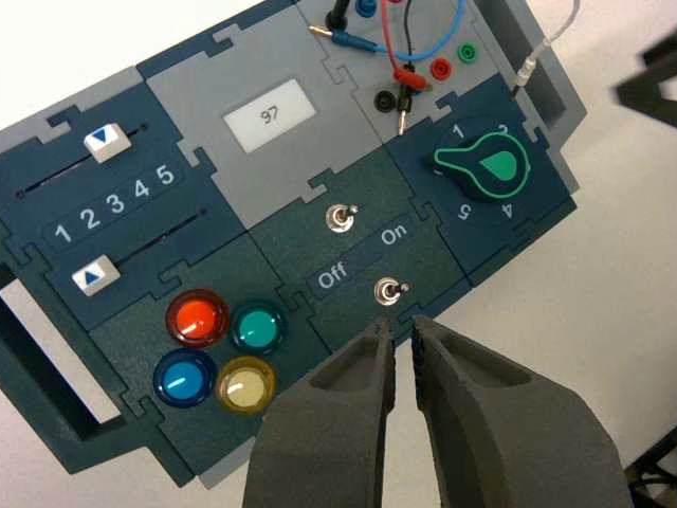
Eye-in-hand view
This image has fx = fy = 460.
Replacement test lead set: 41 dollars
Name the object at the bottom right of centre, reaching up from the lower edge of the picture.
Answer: It is a dark two-fingered robot gripper.
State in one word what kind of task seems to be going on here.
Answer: Manipulation
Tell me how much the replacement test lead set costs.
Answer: The replacement test lead set costs 41 dollars.
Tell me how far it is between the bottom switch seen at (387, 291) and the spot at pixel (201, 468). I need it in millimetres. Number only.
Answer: 148
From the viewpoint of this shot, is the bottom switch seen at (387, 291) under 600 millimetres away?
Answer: Yes
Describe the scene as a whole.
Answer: A modular control board made of interlocking puzzle-like panels lies at an angle on a pale surface. It holds sliders, coloured round buttons, toggle switches, a rotary dial, a small display and some cables with plugs. Dark gripper fingers reach in from the bottom edge.
